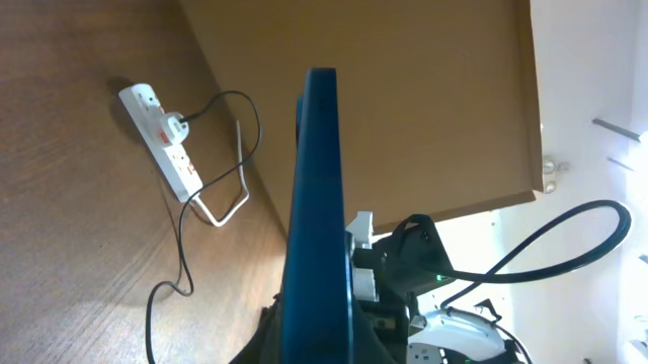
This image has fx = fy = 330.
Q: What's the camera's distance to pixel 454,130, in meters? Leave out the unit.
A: 0.885
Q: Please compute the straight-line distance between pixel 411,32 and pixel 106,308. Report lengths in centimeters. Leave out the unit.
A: 80.7
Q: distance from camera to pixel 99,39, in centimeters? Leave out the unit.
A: 49.8
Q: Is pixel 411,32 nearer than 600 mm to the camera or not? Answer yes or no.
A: No.
